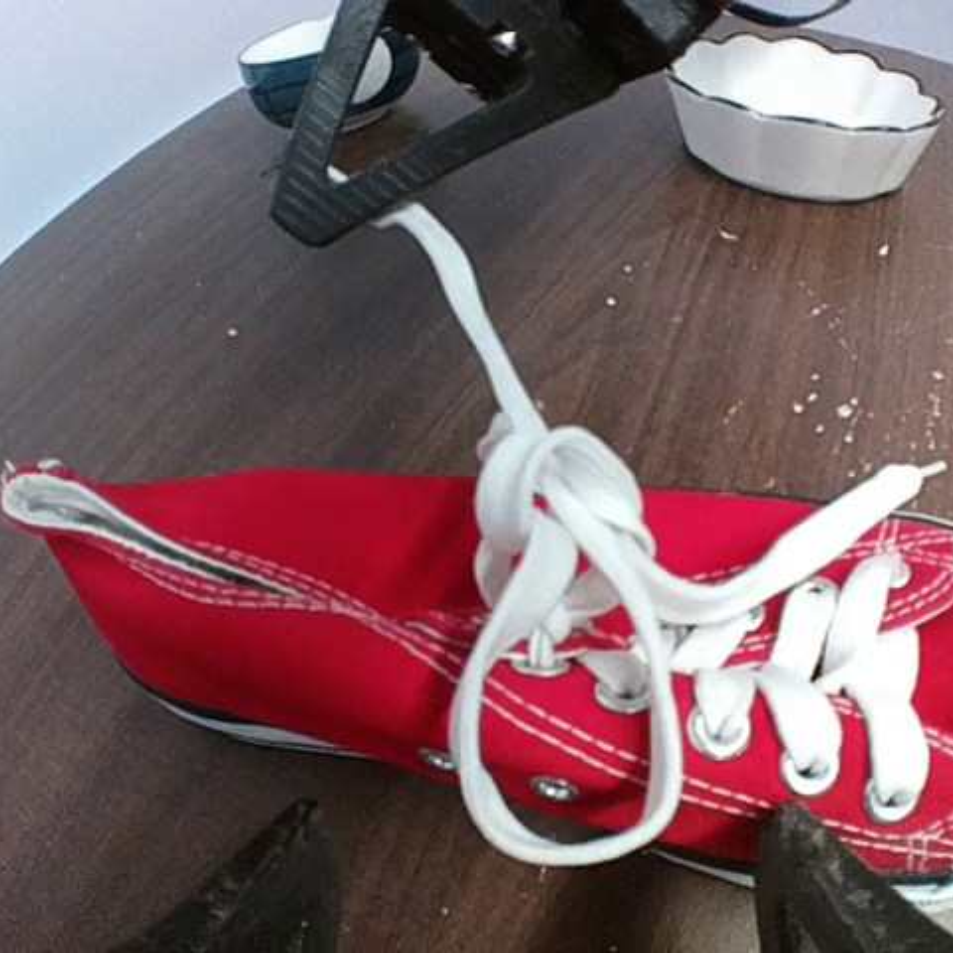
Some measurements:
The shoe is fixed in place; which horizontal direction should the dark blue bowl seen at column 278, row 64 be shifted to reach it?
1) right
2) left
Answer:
1)
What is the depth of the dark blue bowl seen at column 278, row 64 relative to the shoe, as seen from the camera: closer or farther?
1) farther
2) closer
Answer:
1)
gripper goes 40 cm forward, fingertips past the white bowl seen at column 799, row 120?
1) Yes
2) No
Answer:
1)
